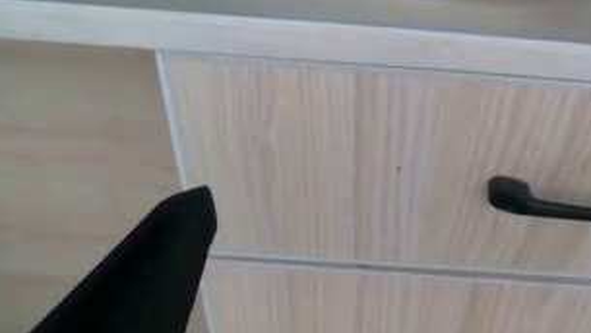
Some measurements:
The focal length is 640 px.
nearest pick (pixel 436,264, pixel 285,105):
pixel 285,105
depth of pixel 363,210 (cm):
32.7
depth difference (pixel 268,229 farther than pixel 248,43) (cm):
6.7
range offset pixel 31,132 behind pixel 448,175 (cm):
66.8
